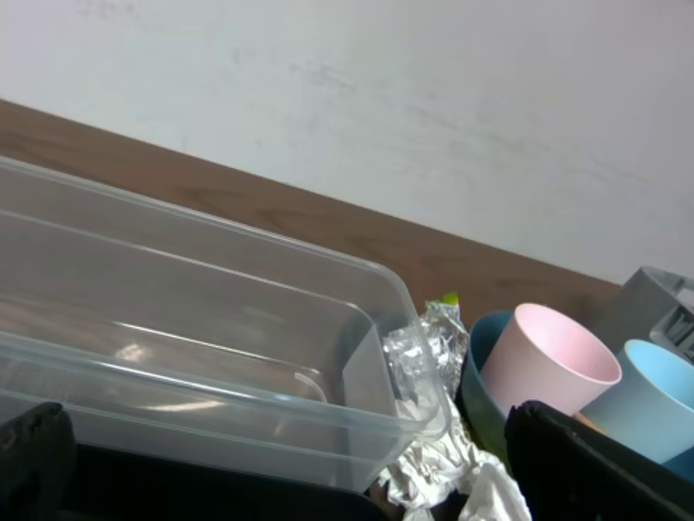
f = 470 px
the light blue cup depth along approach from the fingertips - 165 mm
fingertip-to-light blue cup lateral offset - 251 mm to the right
